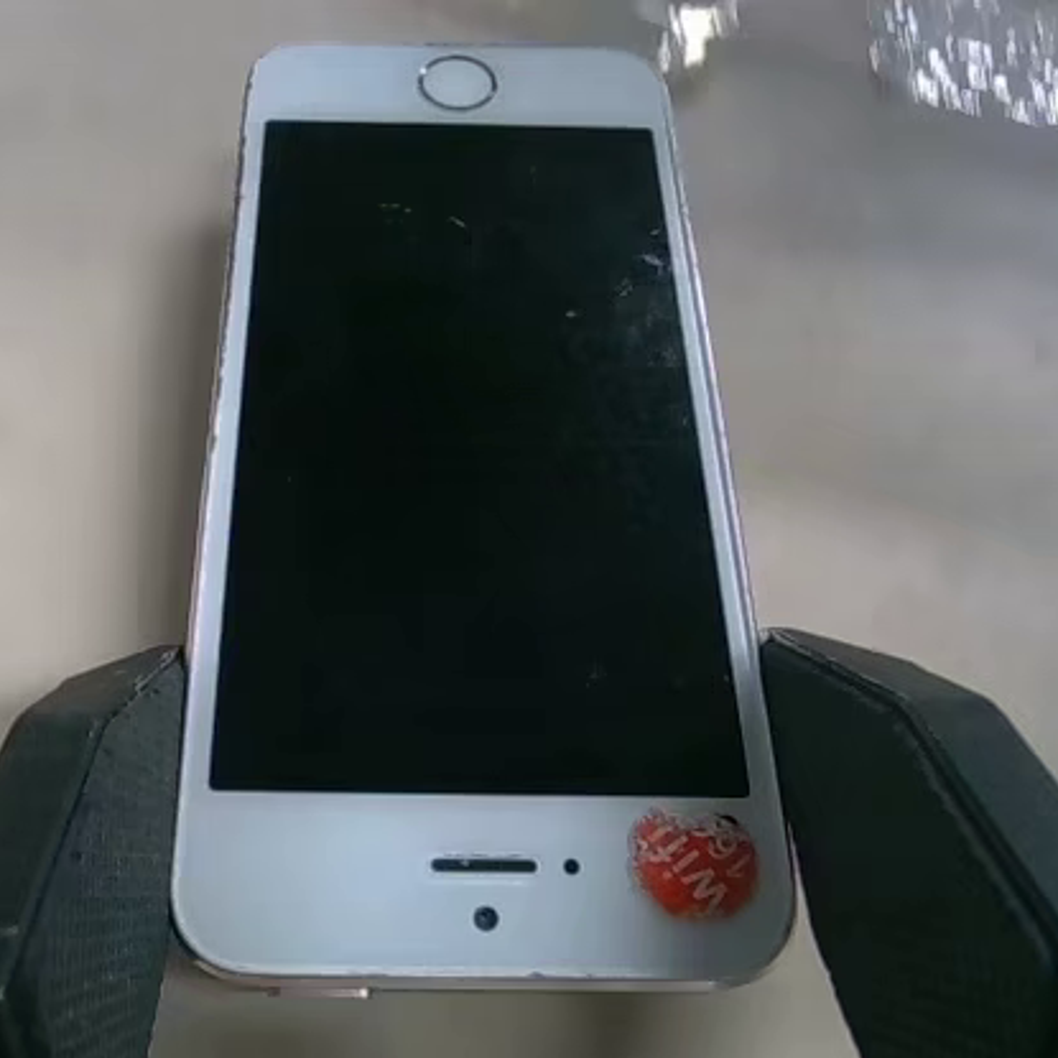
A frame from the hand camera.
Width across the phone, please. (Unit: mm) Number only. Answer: 57
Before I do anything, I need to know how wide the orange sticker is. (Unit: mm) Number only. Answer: 11
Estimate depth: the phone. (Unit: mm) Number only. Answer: 97
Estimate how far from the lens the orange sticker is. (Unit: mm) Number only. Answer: 90
